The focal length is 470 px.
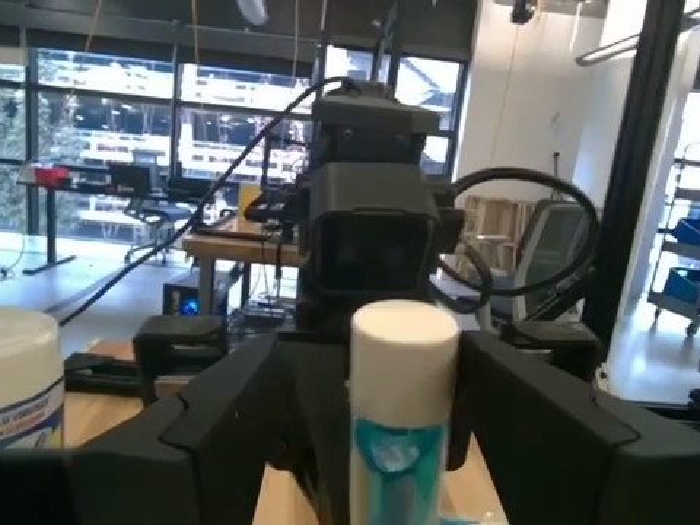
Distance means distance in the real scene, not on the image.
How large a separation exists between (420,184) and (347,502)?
117 mm

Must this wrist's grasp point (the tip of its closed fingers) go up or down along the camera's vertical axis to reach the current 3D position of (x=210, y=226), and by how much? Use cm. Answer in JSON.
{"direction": "up", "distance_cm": 18.1}

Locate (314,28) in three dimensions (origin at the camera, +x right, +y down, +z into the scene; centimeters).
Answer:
(-31.5, -204.5, 411.6)

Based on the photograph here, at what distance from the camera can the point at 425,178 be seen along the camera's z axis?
0.639ft

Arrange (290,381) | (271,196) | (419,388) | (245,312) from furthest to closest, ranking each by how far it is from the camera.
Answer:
(245,312) → (271,196) → (290,381) → (419,388)

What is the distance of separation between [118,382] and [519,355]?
0.66m

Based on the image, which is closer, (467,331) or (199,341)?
(467,331)

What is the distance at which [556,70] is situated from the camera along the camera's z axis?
4.28m

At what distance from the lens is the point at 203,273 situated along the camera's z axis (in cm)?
186.8

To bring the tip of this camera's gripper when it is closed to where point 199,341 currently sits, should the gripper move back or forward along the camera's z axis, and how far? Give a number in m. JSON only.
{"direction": "forward", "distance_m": 0.071}

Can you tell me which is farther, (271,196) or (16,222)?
(16,222)

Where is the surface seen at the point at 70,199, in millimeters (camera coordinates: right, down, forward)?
(-2551, -579, 4189)

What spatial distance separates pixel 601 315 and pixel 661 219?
445.3 cm

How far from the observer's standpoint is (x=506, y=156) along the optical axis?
4417 mm

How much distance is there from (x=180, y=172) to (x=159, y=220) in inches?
18.93

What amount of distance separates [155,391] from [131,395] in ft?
1.67

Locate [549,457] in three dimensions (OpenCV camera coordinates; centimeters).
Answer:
(3.0, 3.0, 7.3)

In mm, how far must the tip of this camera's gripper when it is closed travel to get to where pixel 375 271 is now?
86

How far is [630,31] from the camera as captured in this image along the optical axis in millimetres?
4026

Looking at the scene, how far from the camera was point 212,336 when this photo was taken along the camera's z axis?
182 mm

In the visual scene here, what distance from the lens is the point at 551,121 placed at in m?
4.35

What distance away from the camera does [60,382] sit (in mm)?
298

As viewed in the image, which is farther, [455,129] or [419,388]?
[455,129]

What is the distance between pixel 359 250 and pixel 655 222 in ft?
16.24

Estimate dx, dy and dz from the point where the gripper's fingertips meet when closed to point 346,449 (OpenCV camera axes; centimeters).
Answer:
(-0.7, 3.9, 3.8)

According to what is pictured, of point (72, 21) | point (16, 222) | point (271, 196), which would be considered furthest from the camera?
point (16, 222)

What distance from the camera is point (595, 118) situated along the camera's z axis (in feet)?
14.22
